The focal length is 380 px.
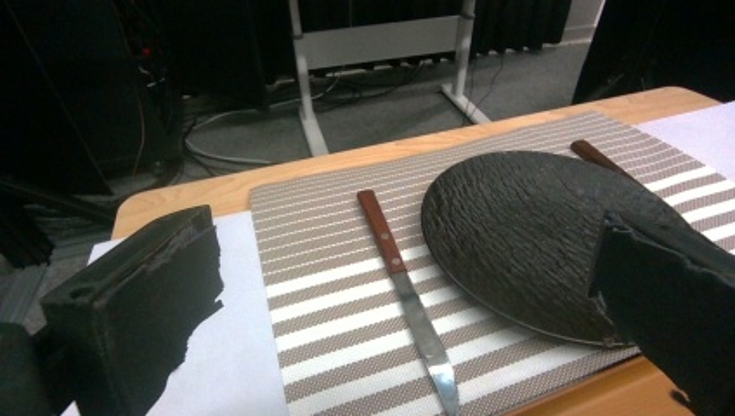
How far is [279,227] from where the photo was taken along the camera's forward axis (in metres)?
0.34

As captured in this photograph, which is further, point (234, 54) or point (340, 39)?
point (340, 39)

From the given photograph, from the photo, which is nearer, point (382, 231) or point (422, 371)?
point (422, 371)

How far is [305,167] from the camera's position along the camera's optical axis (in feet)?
1.46

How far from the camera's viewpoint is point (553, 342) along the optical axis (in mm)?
247

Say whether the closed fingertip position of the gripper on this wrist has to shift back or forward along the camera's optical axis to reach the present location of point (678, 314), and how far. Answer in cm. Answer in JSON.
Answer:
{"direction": "back", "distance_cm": 4.5}

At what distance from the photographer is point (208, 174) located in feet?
4.96

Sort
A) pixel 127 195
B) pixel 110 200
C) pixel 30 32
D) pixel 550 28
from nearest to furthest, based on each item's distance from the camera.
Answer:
pixel 30 32, pixel 110 200, pixel 127 195, pixel 550 28

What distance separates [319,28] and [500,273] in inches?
70.97

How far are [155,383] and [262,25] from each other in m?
2.08

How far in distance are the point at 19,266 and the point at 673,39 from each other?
85.78 inches

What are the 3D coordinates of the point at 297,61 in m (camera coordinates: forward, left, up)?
(1.570, 0.293, 0.615)

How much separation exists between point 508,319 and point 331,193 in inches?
7.79

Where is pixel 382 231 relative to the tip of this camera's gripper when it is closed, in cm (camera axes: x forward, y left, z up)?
(20.1, -0.3, -1.1)

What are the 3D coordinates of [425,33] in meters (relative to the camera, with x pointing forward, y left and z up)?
(1.680, -0.260, 0.784)

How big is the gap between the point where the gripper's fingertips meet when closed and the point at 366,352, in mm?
158

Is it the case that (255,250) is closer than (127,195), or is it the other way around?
(255,250)

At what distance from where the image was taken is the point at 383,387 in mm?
228

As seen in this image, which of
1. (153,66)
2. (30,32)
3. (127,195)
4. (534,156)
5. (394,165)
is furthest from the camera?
(153,66)

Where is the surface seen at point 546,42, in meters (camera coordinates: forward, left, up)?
(2.411, -1.157, 1.072)

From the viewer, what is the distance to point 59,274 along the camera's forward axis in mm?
1099

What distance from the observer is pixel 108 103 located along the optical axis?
3.986 feet

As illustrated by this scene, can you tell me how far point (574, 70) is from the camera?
2.14 metres

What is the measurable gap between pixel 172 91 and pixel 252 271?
171.8 centimetres

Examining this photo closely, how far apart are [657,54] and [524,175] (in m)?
1.35

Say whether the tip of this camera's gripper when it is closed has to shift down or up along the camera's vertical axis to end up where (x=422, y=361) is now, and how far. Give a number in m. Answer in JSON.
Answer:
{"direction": "down", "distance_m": 0.090}

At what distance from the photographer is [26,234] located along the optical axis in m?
1.09
